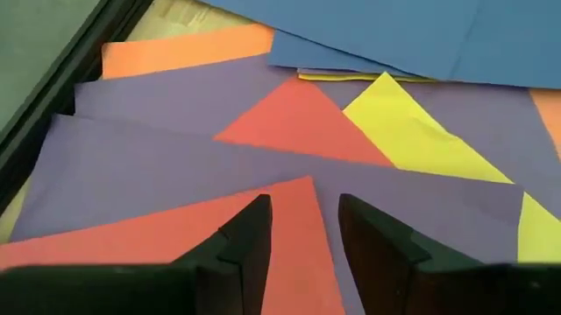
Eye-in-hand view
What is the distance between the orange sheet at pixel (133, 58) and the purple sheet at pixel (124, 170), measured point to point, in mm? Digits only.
92
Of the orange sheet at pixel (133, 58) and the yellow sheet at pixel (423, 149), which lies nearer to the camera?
yellow sheet
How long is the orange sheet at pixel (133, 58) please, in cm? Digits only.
13.6
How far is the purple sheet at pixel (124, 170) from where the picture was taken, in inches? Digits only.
7.7
